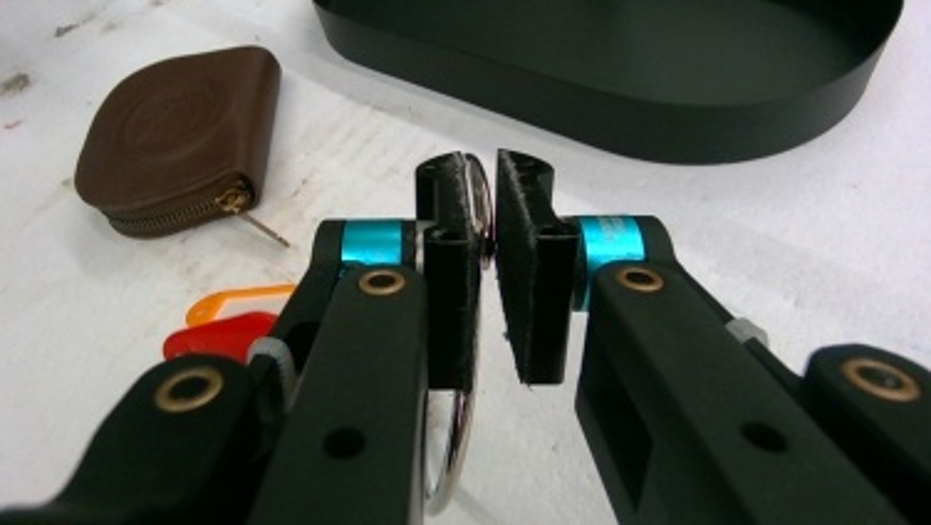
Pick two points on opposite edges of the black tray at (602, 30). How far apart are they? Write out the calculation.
Physical size ~ 25.1 cm
Edge pixels: (335, 48), (882, 48)
Apparent size = 882 - 335 = 547 px
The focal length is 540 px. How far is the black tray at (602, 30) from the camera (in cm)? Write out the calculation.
Depth = focal length * physical size / apparent size = 540 * 25.1 / 547 = 24.8 cm
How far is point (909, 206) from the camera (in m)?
0.181
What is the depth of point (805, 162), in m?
0.200
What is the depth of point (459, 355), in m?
0.086
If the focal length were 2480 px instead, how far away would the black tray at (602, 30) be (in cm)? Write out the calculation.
Depth = focal length * physical size / apparent size = 2480 * 25.1 / 547 = 113.8 cm
